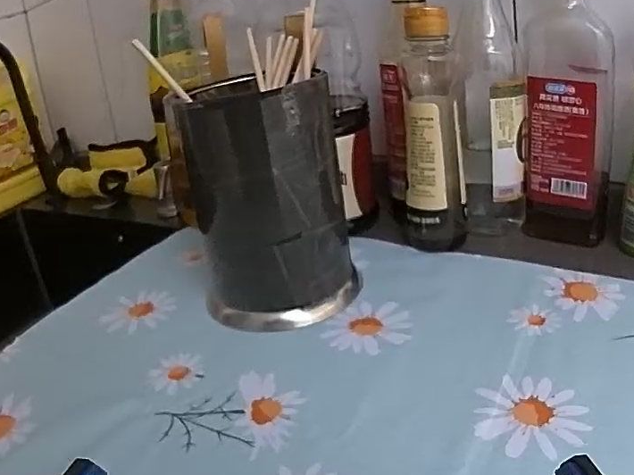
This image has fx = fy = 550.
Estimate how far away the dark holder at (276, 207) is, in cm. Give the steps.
Actual span ≈ 10.0 cm
Edges: (196, 216), (341, 192)
Span in the image = √((341 − 196)² + (216 − 192)²) = 147 px
Depth = focal length × actual span / span in the image = 550 × 10.0 / 147 = 37.4 cm
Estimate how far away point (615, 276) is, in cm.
39.4
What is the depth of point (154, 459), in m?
0.287
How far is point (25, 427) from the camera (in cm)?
31.9
